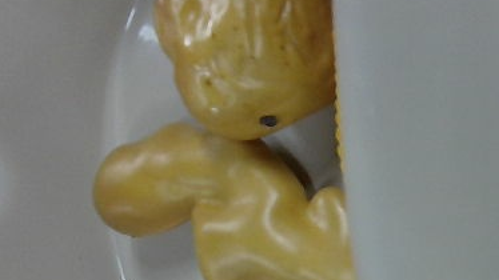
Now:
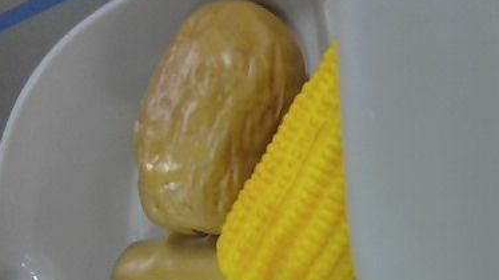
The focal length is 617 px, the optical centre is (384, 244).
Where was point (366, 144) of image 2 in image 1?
moved
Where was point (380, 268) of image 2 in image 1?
moved
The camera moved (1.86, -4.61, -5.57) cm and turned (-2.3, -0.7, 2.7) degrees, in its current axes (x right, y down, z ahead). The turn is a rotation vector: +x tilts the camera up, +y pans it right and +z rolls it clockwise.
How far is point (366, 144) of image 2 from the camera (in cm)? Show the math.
Same point in image 1: it moved, so can't triangulate
Depth by eye: about 10.7 cm
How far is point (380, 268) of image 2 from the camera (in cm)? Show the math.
Same point in image 1: it moved, so can't triangulate
Depth by eye: about 11.0 cm
